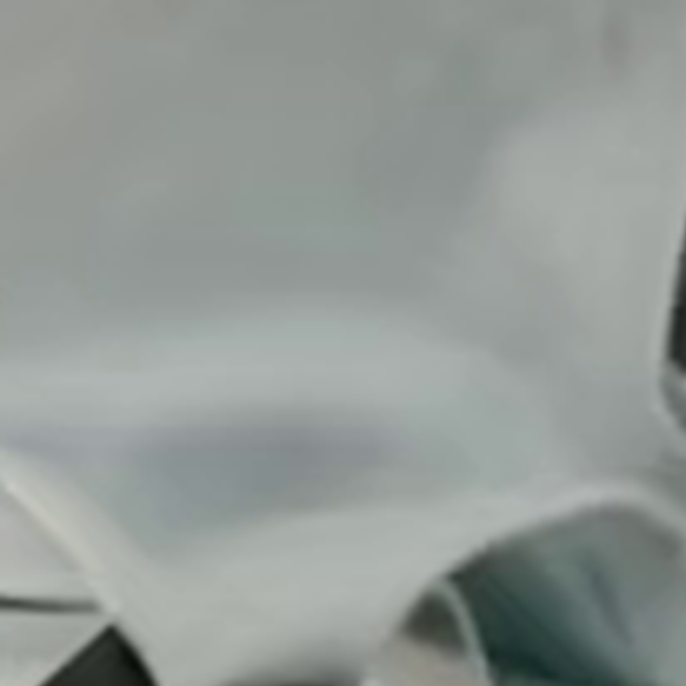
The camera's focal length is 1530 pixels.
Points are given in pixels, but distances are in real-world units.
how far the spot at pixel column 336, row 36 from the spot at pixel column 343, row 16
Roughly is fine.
3mm
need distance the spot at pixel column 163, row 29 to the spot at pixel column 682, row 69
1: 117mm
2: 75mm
2
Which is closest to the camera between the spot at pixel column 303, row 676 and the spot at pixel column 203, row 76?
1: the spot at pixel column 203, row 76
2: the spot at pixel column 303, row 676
2
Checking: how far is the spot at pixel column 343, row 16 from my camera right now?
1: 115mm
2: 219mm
2
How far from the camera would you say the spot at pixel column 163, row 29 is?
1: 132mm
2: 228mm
2
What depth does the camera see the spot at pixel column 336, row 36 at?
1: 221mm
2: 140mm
1
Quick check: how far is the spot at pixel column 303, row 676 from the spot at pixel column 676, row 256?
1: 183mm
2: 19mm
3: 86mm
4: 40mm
3
